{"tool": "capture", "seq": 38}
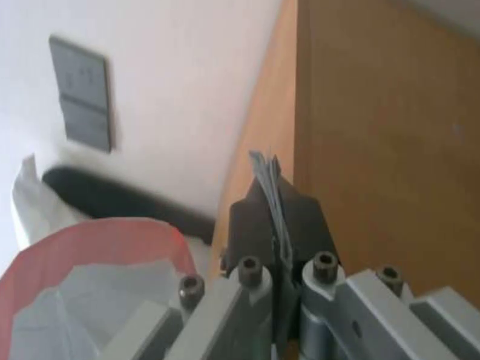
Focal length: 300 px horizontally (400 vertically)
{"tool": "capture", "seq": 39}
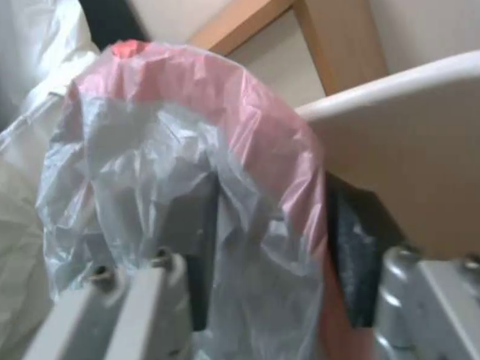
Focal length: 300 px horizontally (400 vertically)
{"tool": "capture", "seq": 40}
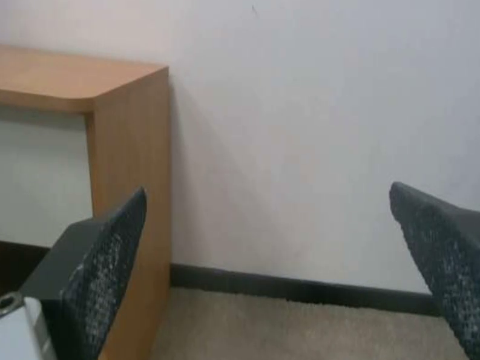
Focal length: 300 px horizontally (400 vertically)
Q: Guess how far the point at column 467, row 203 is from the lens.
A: About 71.4 centimeters.
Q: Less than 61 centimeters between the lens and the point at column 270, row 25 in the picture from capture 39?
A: Yes.
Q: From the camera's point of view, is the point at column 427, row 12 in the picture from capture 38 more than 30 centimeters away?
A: Yes.
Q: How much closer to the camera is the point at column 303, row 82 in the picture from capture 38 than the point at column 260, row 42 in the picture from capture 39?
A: 7.7 centimeters.
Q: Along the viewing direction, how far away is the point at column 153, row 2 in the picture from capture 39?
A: About 69.5 centimeters.
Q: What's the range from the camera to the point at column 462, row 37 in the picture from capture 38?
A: About 36.2 centimeters.
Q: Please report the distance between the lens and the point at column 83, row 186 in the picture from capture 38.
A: About 65.8 centimeters.
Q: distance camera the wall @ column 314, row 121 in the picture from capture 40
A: About 67.7 centimeters.
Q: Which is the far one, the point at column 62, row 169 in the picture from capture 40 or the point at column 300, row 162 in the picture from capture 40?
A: The point at column 300, row 162 in the picture from capture 40.
